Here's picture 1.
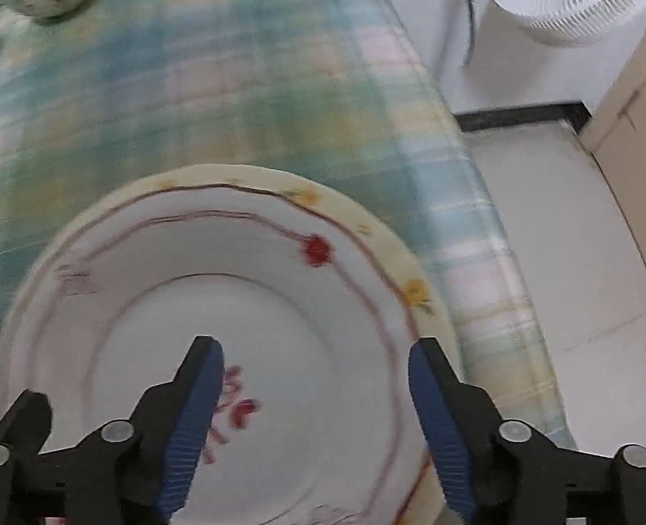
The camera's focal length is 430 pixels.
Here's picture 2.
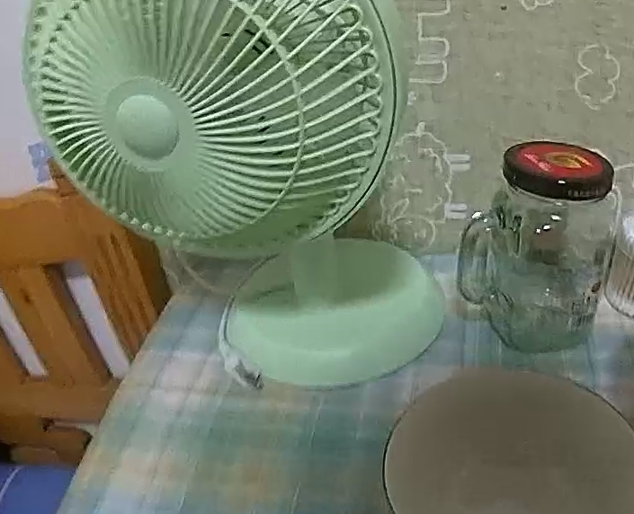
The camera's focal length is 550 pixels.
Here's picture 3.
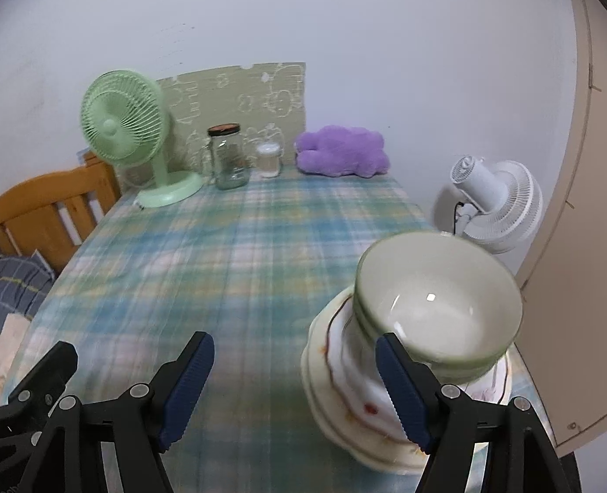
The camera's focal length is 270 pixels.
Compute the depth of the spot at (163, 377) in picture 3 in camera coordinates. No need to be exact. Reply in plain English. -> Around 0.07 m.
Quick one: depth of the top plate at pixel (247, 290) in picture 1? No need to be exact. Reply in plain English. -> Roughly 0.19 m.
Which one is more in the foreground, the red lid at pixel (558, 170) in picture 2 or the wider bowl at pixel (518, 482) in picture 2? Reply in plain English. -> Looks like the wider bowl.
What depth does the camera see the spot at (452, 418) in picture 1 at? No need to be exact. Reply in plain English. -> The depth is 0.08 m.
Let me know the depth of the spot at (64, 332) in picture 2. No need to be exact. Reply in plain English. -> Estimated at 0.65 m.
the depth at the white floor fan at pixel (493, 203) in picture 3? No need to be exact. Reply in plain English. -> 0.59 m or so.
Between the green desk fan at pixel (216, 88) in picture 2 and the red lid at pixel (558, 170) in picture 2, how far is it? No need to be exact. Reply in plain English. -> Roughly 0.21 m.
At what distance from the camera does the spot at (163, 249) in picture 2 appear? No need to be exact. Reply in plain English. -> Somewhere near 0.59 m.
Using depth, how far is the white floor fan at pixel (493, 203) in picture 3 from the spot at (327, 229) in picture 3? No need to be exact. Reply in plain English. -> roughly 0.50 m
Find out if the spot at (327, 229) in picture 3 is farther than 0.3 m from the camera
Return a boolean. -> True
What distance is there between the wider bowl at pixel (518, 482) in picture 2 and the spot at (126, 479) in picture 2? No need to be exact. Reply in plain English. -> I'd say 0.25 m.
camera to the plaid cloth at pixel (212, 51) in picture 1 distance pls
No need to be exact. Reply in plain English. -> About 0.28 m from the camera.
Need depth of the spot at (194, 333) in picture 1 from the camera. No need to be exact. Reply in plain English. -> Maybe 0.18 m.
